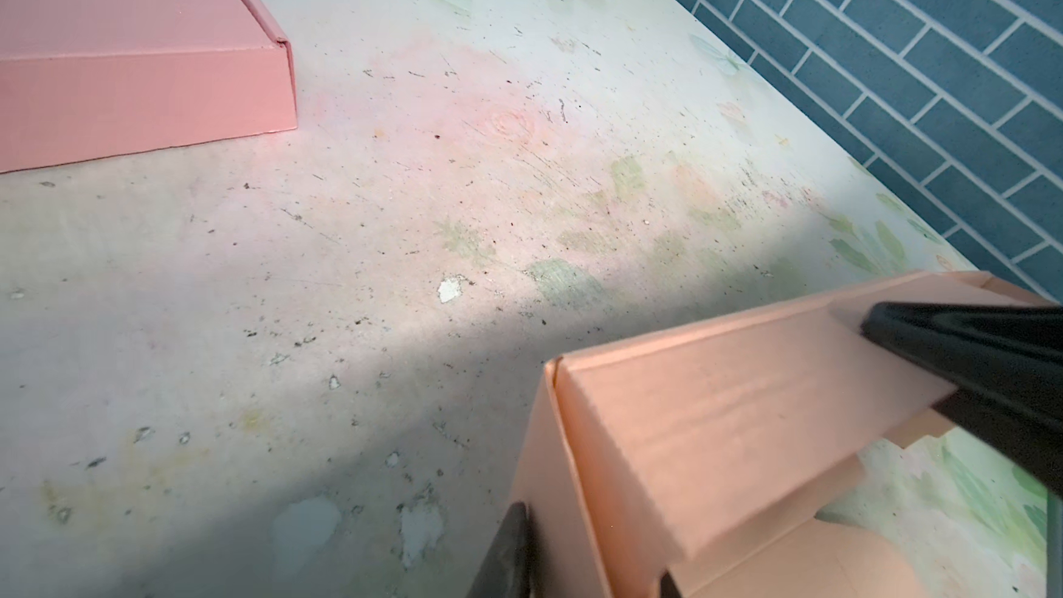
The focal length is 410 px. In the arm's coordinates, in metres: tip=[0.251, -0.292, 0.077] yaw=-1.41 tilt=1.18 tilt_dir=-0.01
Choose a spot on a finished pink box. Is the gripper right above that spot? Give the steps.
Finished pink box: pixel (147, 51)
Spot straight below the gripper: (564, 519)
Gap right in the image ≈ -0.162 m
Gap up in the image ≈ 0.147 m
Image right, in the arm's axes = (cos(yaw), sin(yaw)) = (cos(-1.41), sin(-1.41)) = (0.160, -0.987)
Image up, in the arm's axes = (-sin(yaw), cos(yaw)) = (0.987, 0.160)
Move = gap right × image right + gap up × image up = -0.162 × (0.160, -0.987) + 0.147 × (0.987, 0.160) = (0.119, 0.183) m
New position = tip + move = (0.251, -0.292) + (0.119, 0.183) = (0.370, -0.109) m
Length of the move = √(0.119² + 0.183²) = 0.218 m
Lined up (within 0.02 m)? 0.218 ≥ 0.02, so no
